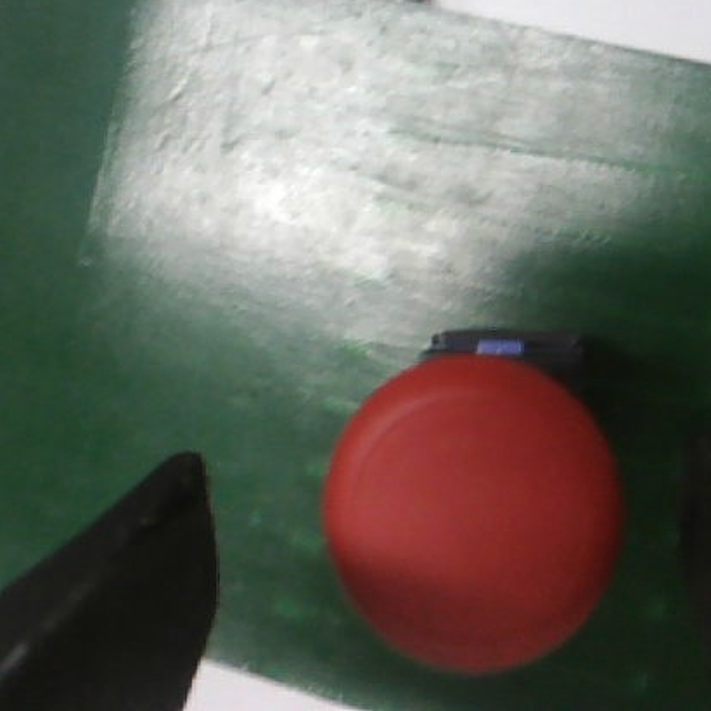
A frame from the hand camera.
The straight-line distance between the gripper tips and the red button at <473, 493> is 0.6in.
